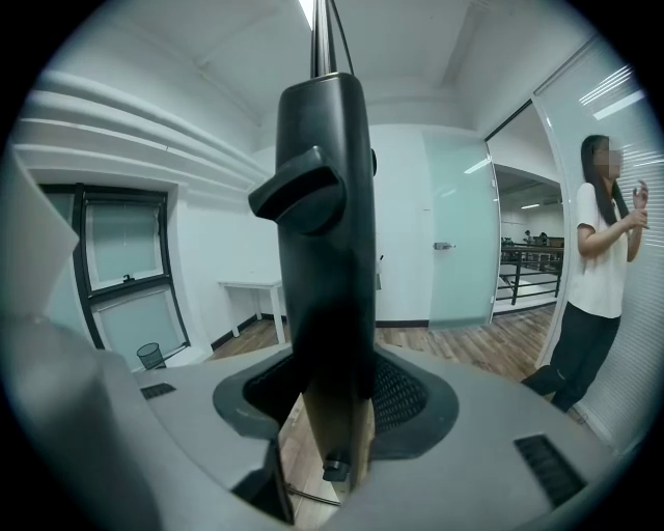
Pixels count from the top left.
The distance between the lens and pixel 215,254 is 5.3 feet.
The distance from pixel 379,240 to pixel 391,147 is 3.7 feet.
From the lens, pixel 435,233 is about 5.1 feet away.
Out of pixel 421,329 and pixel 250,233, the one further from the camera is pixel 250,233.
